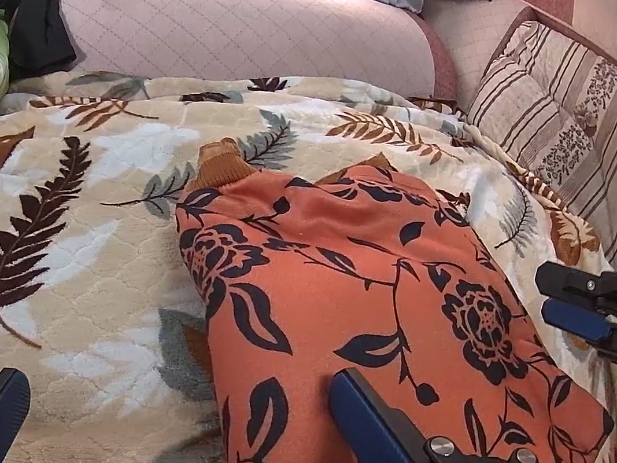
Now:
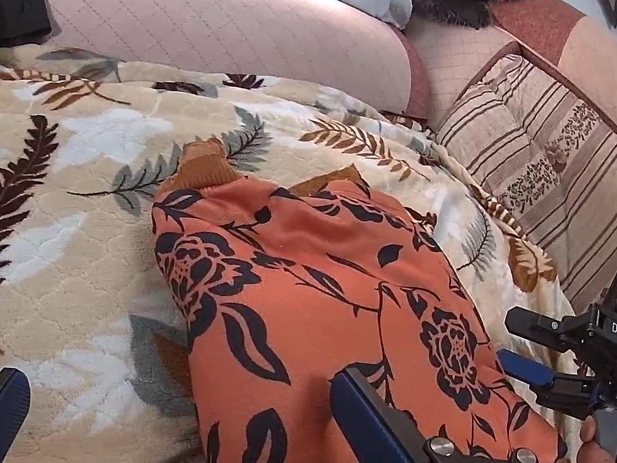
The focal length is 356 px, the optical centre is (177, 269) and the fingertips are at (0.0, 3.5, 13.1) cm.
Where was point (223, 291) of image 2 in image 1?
[232, 274]
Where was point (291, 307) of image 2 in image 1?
[297, 284]
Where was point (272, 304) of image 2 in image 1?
[278, 281]
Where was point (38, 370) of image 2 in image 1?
[72, 361]
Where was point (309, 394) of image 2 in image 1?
[313, 363]
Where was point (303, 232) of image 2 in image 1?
[323, 219]
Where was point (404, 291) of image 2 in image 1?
[426, 266]
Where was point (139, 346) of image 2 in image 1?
[167, 336]
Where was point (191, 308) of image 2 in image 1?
[206, 293]
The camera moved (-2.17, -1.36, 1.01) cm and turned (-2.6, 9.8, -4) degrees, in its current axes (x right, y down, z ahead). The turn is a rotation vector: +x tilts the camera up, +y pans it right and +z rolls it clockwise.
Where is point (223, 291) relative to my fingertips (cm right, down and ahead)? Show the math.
Match in image 1: (232, 274)
Lens distortion: small
Without the rotation = (232, 274) rotated by (2.6, -9.8, 4) degrees = (171, 260)
Parallax in x = 171 − 223 = -52 px
Pixels from centre = 171 − 177 = -6 px
Depth = (focal length × move right − pixels from centre × move ahead) / parallax = (356 × (-2.17) − (-6) × 1.01) / (-52) = (-772.52 − (-6.06)) / (-52) = -766.46 / (-52) = 14.7 cm
Right of the camera = (x − centre x) × depth / focal length = (223 − 177) × 14.7 / 356 = 1.9 cm
Down from the camera = (y − centre y) × depth / focal length = (291 − 269) × 14.7 / 356 = 0.9 cm
From the fingertips = (right, down, depth) − fingertips = (1.9, 0.9, 14.7) − (0.0, 3.5, 13.1) = (1.9, -2.6, 1.6) cm
Would closing now pinch that exact spot? no
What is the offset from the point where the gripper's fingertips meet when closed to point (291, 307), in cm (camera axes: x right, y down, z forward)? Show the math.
Match in image 1: (297, 284)
Lens distortion: small
Without the rotation = (297, 284) rotated by (2.6, -9.8, 4) degrees = (232, 273)
Parallax in x = 232 − 291 = -59 px
Pixels from centre = 232 − 177 = 55 px
Depth = (focal length × move right − pixels from centre × move ahead) / parallax = (356 × (-2.17) − 55 × 1.01) / (-59) = (-772.52 − 55.55) / (-59) = -828.07 / (-59) = 14.0 cm
Right of the camera ≈ 4.7 cm
Down from the camera ≈ 1.6 cm
From the fingertips = (right, down, depth) − fingertips = (4.7, 1.6, 14.0) − (0.0, 3.5, 13.1) = (4.7, -1.9, 0.9) cm
Would closing now pinch that exact spot? maybe
